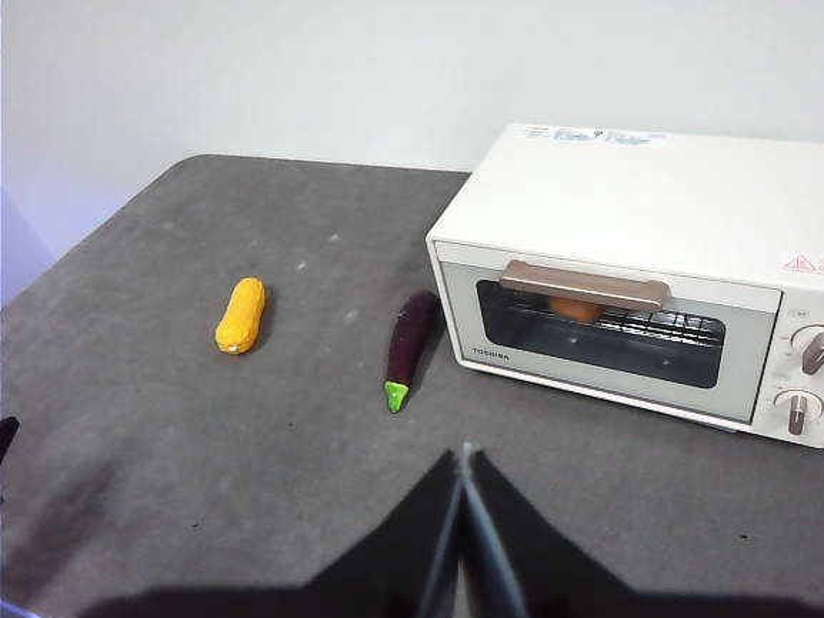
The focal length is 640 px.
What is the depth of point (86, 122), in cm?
121.8
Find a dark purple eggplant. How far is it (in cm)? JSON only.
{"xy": [417, 317], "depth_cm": 74.4}
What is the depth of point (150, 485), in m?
0.670
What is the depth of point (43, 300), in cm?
92.0
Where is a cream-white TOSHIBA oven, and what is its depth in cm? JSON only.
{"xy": [690, 277], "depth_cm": 49.4}
